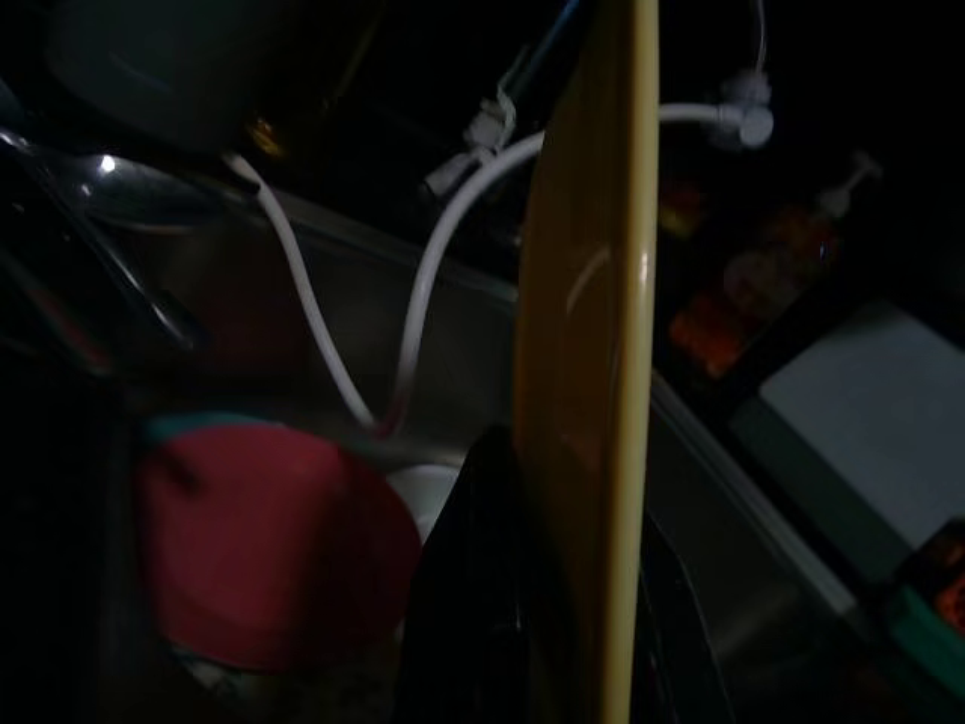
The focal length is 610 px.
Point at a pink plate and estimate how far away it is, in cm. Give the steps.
Location: (272, 542)
Opposite edges: (142, 561), (414, 527)
Size in the image = sqrt((414 - 142)^2 + (561 - 527)^2) = 274 px
True size: about 19.1 cm
Depth = focal length * true size / size in the image = 610 * 19.1 / 274 = 42.5 cm
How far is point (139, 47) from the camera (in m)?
0.336
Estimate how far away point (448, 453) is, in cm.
60.8
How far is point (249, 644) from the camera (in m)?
0.363
